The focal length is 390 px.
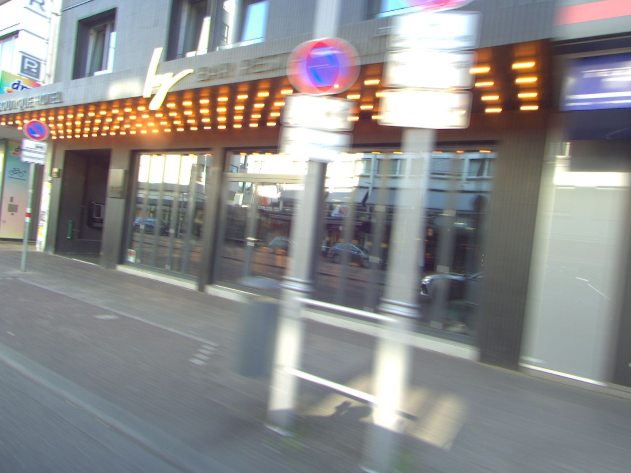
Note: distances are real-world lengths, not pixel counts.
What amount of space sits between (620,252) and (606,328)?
896 mm

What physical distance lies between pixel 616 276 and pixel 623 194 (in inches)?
37.9

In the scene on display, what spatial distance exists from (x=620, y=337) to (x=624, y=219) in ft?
4.45

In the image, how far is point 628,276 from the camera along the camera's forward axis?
4587 mm

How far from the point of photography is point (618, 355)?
4.56m

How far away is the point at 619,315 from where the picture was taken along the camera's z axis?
4.60 metres

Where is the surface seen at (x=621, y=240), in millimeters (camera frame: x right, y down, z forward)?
(3679, 51, 4623)

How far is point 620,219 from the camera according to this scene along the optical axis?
466 centimetres

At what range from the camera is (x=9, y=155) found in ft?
44.3

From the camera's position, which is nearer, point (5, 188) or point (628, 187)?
point (628, 187)

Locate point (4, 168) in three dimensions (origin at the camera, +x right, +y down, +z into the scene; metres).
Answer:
(-10.84, -2.28, 13.80)

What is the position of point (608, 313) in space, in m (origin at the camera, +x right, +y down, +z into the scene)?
(3.56, 0.91, 4.66)

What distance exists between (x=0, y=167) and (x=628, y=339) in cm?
1773

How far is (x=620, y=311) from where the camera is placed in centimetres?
460

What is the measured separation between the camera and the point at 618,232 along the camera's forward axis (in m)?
4.68

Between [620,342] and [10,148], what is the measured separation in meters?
17.2

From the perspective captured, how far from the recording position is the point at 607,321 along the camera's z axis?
4.64 m

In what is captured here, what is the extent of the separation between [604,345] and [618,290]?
0.67 metres

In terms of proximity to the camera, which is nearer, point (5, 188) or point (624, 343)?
point (624, 343)

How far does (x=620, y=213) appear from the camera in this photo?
4693mm

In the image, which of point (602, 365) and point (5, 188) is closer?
point (602, 365)
